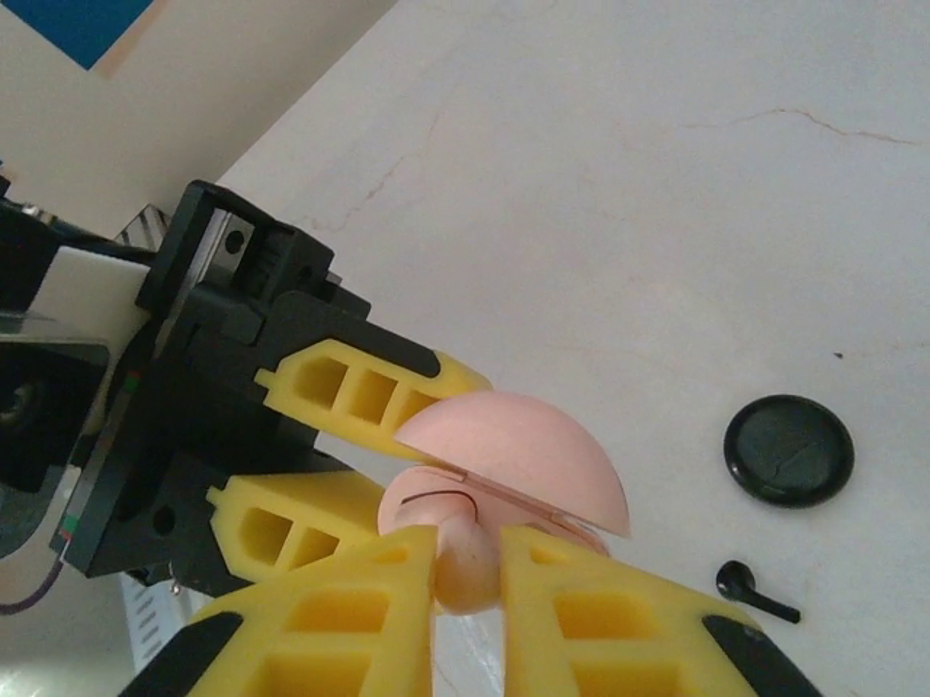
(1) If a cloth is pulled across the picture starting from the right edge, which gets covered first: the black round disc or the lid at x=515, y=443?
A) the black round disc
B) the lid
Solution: A
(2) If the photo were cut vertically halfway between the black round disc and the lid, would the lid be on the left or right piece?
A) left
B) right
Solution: A
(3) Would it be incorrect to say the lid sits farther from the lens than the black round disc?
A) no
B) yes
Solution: B
